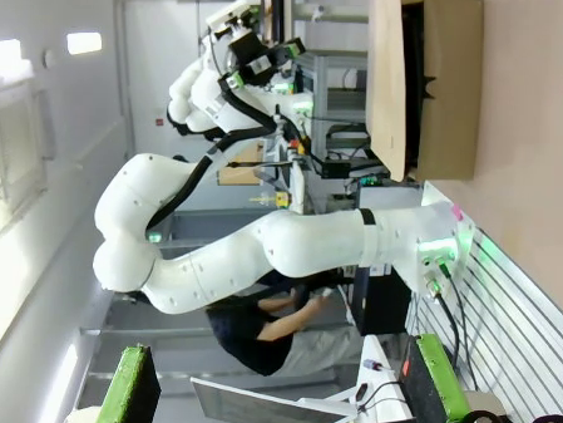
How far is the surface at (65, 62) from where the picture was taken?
348 cm
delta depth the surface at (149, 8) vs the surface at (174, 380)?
168 cm
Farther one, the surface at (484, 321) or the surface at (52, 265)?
the surface at (52, 265)
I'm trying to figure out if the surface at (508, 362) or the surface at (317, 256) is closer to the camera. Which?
the surface at (508, 362)
